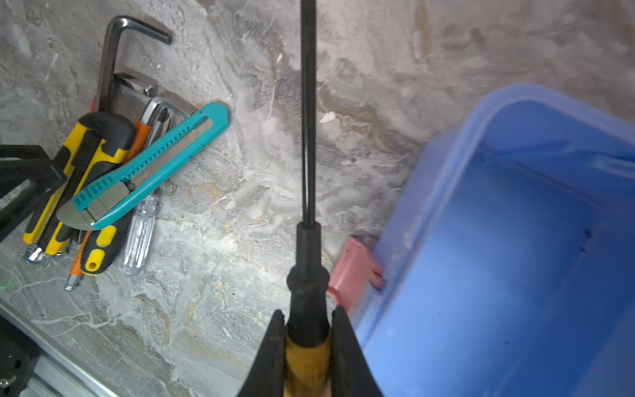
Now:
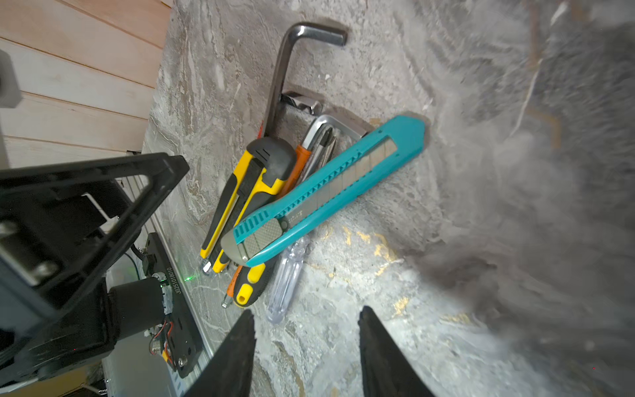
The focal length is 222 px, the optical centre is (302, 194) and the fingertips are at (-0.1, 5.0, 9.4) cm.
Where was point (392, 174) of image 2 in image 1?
[213, 142]
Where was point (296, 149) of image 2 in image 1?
[135, 124]
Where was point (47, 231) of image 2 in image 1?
out of view
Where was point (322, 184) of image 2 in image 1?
[162, 150]
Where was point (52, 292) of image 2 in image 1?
out of view
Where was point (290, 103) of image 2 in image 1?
[124, 83]
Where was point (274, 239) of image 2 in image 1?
[122, 198]
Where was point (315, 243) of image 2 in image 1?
[163, 200]
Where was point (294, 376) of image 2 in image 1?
[159, 313]
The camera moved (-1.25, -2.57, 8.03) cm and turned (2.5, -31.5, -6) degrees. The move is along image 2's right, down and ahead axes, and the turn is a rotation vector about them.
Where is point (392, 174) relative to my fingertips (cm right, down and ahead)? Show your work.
Same point in image 1: (213, 142)
Lens distortion: small
Without the rotation = (213, 142) rotated by (-2.5, 31.5, 6) degrees = (345, 153)
Shift in x = 345 - 392 = -47 px
Pixels from centre = 345 - 302 = 43 px
Depth = (focal length * move right - pixels from centre * move ahead) / shift = (222 * (-1.25) - 43 * 8.03) / (-47) = (-277.5 - 345.29) / (-47) = -622.79 / (-47) = 13.3 cm
Right of the camera = (x - centre x) * depth / focal length = (392 - 302) * 13.3 / 222 = 5.4 cm
Down from the camera = (y - centre y) * depth / focal length = (174 - 194) * 13.3 / 222 = -1.2 cm
From the fingertips = (right, down, depth) - fingertips = (5.4, -1.2, 13.3) - (-0.1, 5.0, 9.4) = (5.5, -6.2, 3.9) cm
Would the fingertips close on that exact spot? no
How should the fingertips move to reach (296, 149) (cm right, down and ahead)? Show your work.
Same point in image 1: (135, 124)
Lens distortion: small, but non-square pixels can throw off triangulation
Depth: about 16.7 cm
Right of the camera: about -0.4 cm
Down from the camera: about -3.2 cm
From the fingertips = (right, down, depth) - fingertips = (-0.4, -3.2, 16.7) - (-0.1, 5.0, 9.4) = (-0.3, -8.2, 7.3) cm
Would the fingertips close on that exact spot? no
